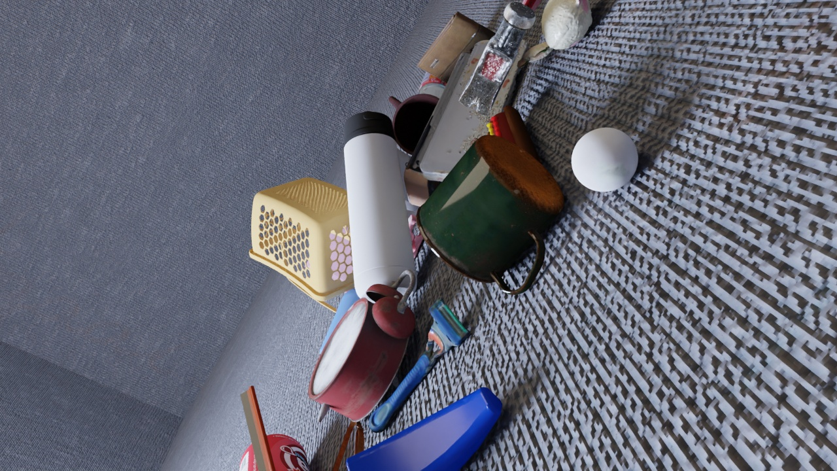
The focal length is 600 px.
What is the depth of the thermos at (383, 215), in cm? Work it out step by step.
Edges: (371, 111), (384, 284)
True span across the line of sight ~ 20.5 cm
Span in the image = sqrt((384 - 371)**2 + (284 - 111)**2) = 173 px
Depth = focal length * true span / span in the image = 600 * 20.5 / 173 = 71.1 cm
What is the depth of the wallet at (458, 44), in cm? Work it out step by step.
Edges: (475, 21), (433, 76)
True span across the line of sight ~ 9.4 cm
Span in the image = sqrt((475 - 433)**2 + (76 - 21)**2) = 69 px
Depth = focal length * true span / span in the image = 600 * 9.4 / 69 = 81.7 cm
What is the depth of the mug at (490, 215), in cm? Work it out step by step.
Edges: (540, 163), (454, 269)
True span across the line of sight ~ 10.2 cm
Span in the image = sqrt((540 - 454)**2 + (269 - 163)**2) = 136 px
Depth = focal length * true span / span in the image = 600 * 10.2 / 136 = 45.0 cm
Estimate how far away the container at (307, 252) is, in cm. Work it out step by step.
Edges: (322, 181), (323, 306)
True span across the line of sight ~ 17.6 cm
Span in the image = sqrt((323 - 322)**2 + (306 - 181)**2) = 125 px
Depth = focal length * true span / span in the image = 600 * 17.6 / 125 = 84.5 cm
